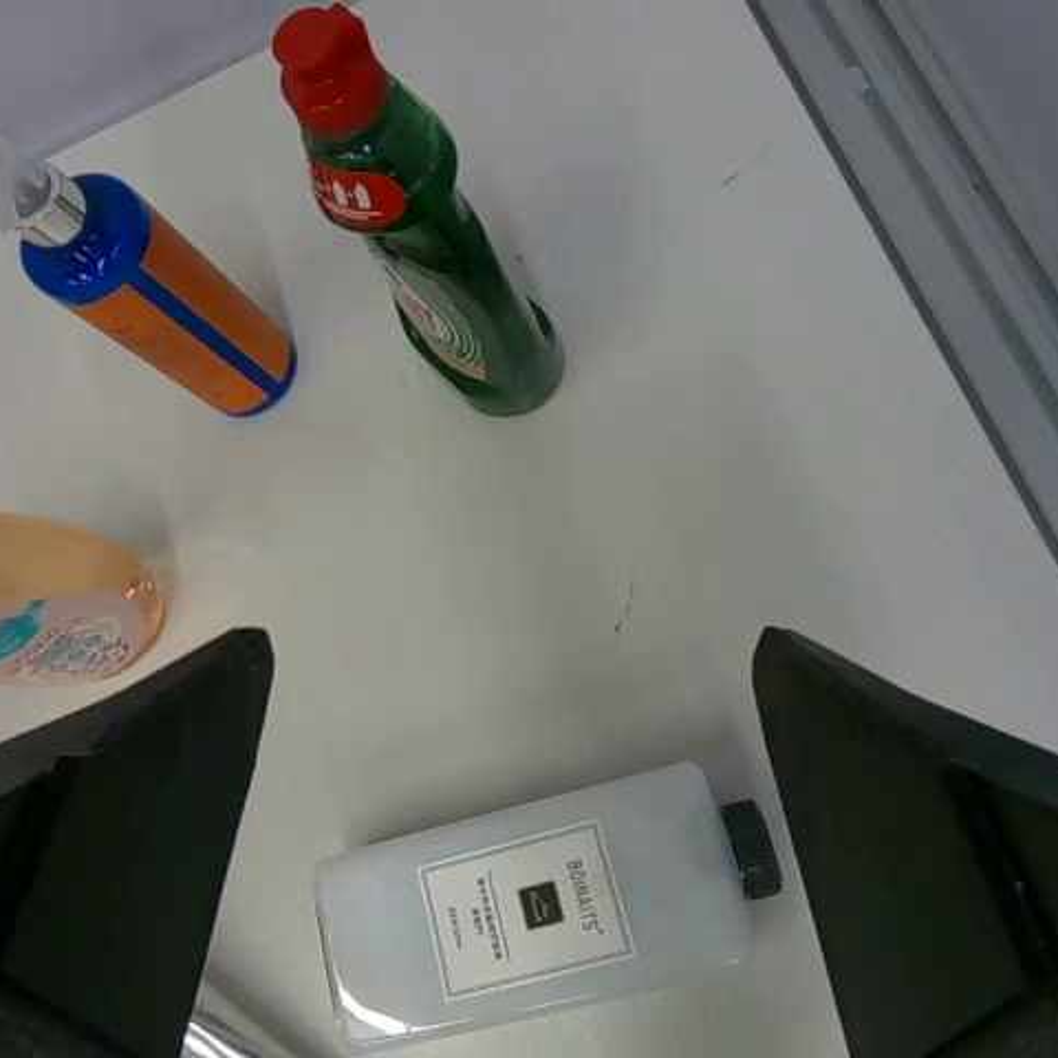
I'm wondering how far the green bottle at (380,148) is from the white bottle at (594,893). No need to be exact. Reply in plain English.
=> It's about 266 mm.
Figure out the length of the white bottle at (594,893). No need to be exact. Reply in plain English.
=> Around 174 mm, longest side.
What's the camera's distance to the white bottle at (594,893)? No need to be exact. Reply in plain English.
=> Approximately 318 mm.
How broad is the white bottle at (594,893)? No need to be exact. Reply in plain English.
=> Roughly 71 mm.
